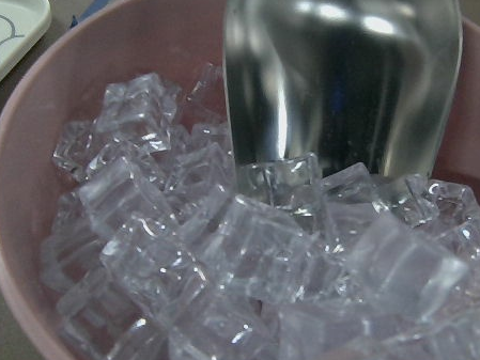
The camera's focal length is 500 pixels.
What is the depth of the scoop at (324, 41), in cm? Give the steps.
Physical size ≈ 9.8 cm
Opposite edges: (225, 38), (461, 46)
Size in the image = √((461 - 225)² + (46 - 38)²) = 236 px
Depth = focal length · physical size / size in the image = 500 · 9.8 / 236 = 20.8 cm
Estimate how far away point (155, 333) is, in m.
0.143
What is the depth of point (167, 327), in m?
0.143
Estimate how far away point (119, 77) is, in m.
0.214
